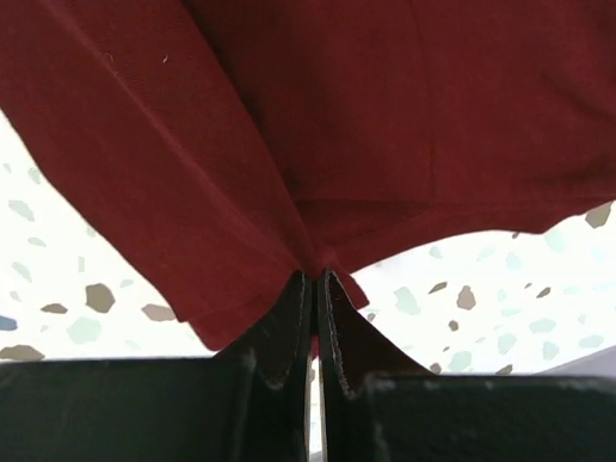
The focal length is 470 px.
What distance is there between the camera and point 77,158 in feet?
0.680

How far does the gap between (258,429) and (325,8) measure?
17.4 centimetres

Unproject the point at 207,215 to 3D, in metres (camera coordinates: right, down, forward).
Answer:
(-0.046, -0.007, 0.218)

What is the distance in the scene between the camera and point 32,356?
281 mm

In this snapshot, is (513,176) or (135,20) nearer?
(135,20)

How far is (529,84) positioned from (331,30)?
0.096 m

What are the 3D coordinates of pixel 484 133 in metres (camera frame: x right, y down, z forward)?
(0.085, -0.047, 0.223)

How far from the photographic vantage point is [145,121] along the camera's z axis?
18.8 centimetres

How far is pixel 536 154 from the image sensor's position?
231 mm

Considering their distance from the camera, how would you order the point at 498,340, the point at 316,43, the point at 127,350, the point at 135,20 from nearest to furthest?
1. the point at 135,20
2. the point at 316,43
3. the point at 127,350
4. the point at 498,340

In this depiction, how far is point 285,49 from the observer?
0.191 metres

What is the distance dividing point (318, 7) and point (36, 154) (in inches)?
5.47

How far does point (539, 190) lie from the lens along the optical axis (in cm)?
24.0

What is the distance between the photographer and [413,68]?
0.662 feet

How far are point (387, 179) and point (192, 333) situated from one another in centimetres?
14.8

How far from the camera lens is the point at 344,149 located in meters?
0.217

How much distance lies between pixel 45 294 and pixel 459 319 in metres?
0.242

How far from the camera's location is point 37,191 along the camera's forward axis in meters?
0.224

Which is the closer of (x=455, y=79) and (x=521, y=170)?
(x=455, y=79)

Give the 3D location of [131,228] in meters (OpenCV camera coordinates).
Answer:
(-0.086, -0.001, 0.230)

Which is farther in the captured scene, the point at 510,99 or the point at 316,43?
the point at 510,99

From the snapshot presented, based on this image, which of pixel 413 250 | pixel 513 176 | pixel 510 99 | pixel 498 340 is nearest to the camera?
pixel 510 99

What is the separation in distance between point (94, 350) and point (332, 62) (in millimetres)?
217
